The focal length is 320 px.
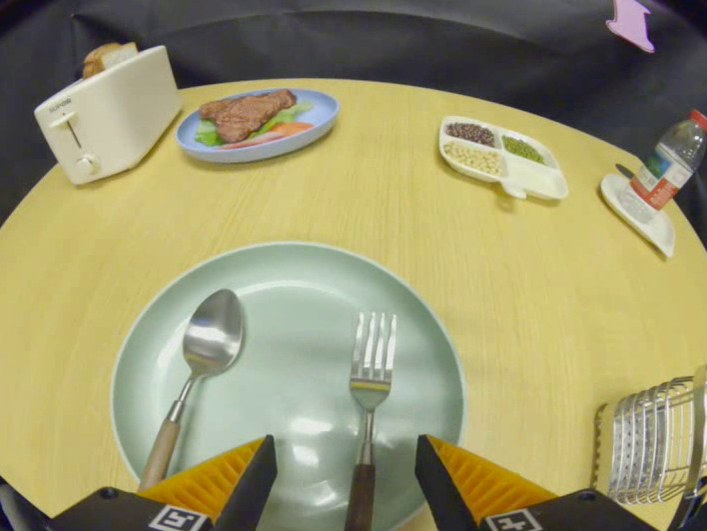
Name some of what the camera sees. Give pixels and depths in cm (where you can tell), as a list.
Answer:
- silver wire cutlery holder (670, 435)
- round pale-green plate (271, 274): 21.1 cm
- wooden-handled steel fork (365, 435): 14.3 cm

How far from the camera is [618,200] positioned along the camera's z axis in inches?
12.72

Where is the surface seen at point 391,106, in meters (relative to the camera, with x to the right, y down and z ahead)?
(0.059, -0.295, 0.455)

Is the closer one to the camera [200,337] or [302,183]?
[200,337]

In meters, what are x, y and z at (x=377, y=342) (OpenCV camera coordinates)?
(0.015, 0.053, 0.189)

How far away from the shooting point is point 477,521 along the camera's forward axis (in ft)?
0.189

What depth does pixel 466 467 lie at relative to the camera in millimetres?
96

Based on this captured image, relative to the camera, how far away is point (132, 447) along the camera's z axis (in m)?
0.118

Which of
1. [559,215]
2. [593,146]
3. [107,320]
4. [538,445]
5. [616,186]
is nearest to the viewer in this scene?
[538,445]

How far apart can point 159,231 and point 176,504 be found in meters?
0.260

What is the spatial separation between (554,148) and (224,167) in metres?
0.487

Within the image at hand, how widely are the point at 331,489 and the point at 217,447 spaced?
6.9 centimetres

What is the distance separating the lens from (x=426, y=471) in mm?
110

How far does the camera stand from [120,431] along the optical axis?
119mm

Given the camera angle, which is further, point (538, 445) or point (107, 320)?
point (107, 320)

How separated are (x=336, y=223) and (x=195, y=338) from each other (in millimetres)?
154

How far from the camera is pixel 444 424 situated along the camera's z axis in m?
0.148

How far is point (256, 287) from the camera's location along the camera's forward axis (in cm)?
20.8
